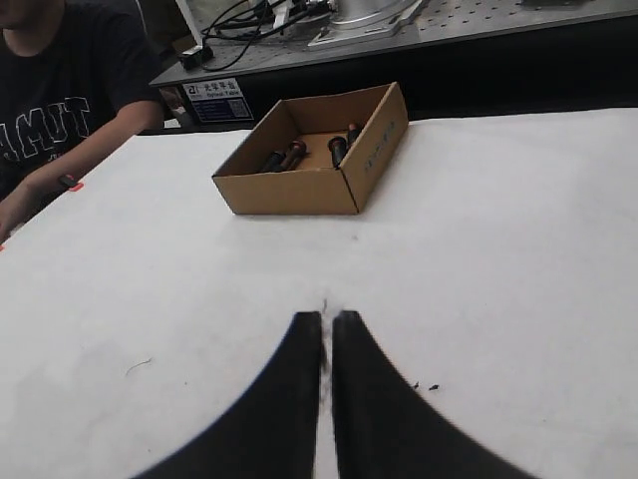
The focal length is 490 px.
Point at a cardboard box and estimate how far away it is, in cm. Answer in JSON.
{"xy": [317, 189], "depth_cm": 41.8}
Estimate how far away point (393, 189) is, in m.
0.434
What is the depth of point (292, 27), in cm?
74.0
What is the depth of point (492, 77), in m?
0.503
